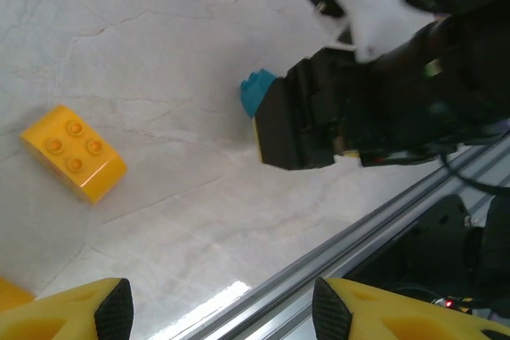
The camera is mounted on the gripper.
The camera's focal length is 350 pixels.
- Relative to the aluminium rail @ (341, 253), where is the yellow lego @ (74, 150) along the camera's left/right, up/down and forward/back axes?
- left by 0.199 m, then up by 0.090 m, then back by 0.110 m
- For grasp planning: is the width of the yellow lego @ (74, 150) more than 0.015 m? True or false?
- true
